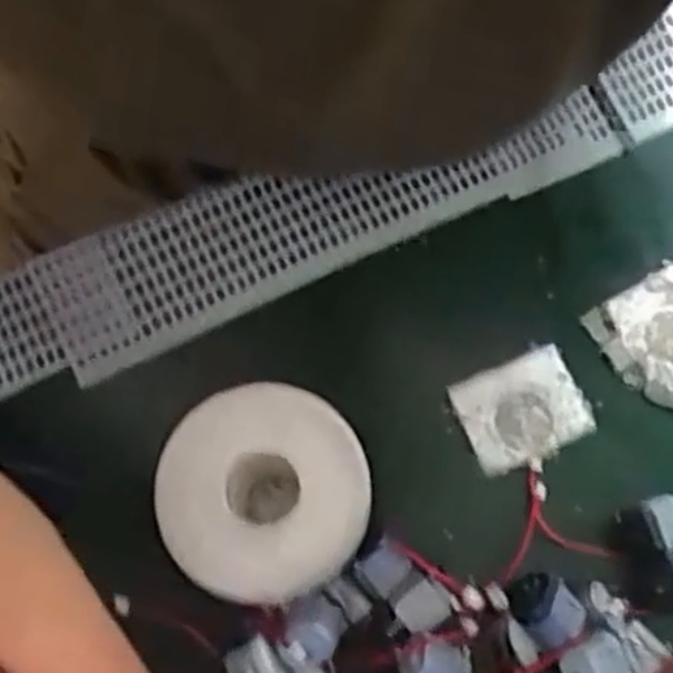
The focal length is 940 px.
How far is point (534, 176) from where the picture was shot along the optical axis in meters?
0.38

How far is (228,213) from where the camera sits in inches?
14.73

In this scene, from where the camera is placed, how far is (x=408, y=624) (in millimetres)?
323

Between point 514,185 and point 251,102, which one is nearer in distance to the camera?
point 251,102

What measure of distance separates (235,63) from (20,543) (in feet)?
0.51

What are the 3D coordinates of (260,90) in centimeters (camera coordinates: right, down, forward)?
(-2.3, -7.6, 29.0)

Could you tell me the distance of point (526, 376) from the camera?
1.182 ft

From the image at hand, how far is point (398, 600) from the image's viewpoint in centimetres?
32.5

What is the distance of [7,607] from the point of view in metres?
0.18

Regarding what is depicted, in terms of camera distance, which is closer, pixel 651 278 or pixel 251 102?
pixel 251 102

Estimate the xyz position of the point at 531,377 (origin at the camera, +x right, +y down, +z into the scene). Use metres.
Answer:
(0.075, 0.016, 0.360)

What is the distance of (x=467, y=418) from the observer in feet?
1.17

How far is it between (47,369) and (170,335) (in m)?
0.05

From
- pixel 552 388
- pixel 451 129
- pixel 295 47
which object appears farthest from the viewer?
pixel 552 388

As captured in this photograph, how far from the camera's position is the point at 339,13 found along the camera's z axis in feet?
0.86

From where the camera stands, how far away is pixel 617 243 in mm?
377

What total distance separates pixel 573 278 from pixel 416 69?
0.425ft

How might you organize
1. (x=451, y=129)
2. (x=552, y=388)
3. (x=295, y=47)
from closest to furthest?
(x=295, y=47)
(x=451, y=129)
(x=552, y=388)

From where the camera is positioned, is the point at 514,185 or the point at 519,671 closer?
the point at 519,671

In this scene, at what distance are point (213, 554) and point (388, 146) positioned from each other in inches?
5.54

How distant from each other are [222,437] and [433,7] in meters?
0.14

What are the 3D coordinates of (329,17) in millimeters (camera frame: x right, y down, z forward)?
(-2, -90, 263)

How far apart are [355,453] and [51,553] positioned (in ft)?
0.38
